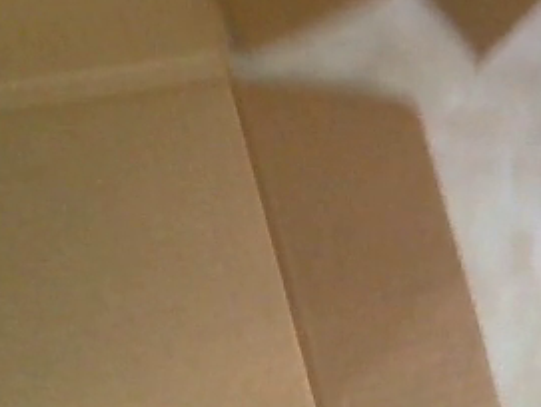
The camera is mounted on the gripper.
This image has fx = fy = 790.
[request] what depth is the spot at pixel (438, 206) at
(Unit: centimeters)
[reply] About 23.6 cm from the camera.
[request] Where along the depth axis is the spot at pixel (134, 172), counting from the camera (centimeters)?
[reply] It's 21.2 cm away.
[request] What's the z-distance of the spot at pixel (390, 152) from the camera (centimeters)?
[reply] Somewhere near 23.5 cm.
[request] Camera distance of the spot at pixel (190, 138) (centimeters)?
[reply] 21.9 cm from the camera.
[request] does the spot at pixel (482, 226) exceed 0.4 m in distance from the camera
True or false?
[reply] false
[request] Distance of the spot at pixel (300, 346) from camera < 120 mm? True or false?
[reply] false
